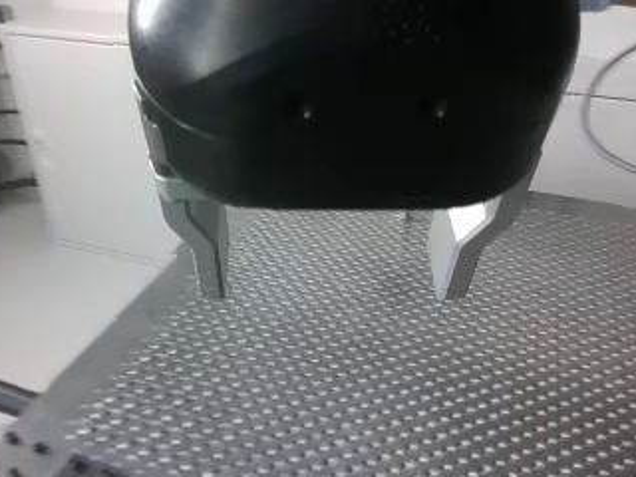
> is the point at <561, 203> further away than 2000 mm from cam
no
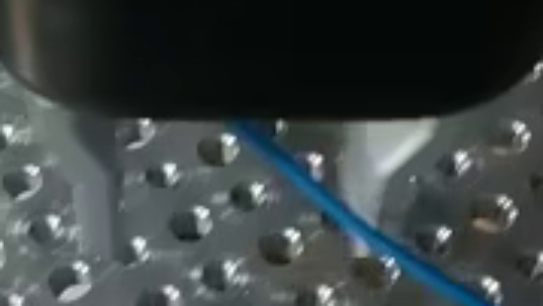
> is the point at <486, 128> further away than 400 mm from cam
no
